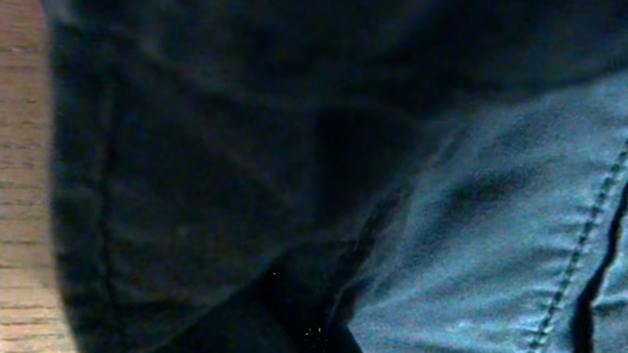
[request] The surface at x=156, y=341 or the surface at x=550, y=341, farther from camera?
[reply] the surface at x=550, y=341
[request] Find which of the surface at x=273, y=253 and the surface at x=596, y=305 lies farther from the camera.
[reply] the surface at x=596, y=305
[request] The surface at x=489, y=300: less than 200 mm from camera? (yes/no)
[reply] yes
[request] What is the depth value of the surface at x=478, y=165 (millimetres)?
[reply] approximately 94 mm
